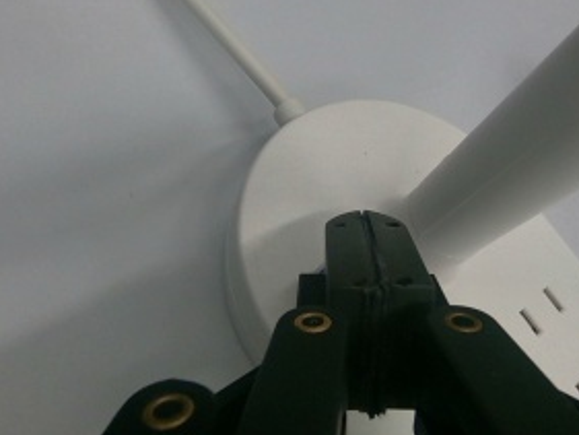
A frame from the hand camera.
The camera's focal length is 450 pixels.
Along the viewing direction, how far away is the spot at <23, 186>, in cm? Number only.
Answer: 13.3
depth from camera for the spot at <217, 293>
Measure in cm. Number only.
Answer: 13.4
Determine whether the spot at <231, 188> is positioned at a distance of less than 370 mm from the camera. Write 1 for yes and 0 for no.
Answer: 1
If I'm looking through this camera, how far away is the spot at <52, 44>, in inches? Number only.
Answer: 6.1
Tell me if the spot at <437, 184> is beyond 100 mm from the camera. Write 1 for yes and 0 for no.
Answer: 0
